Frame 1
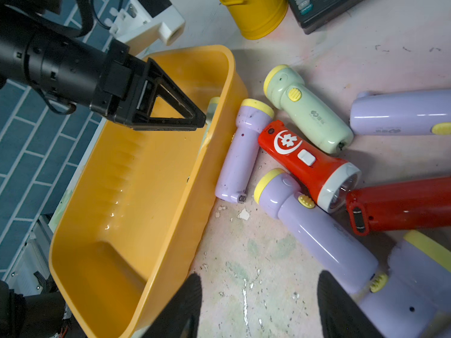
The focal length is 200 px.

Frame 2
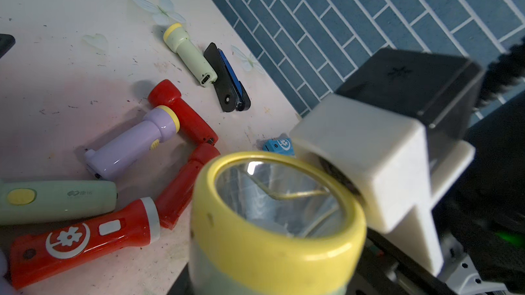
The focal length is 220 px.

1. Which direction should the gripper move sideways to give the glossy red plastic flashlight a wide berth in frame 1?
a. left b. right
a. left
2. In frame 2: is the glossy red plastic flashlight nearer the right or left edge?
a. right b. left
b. left
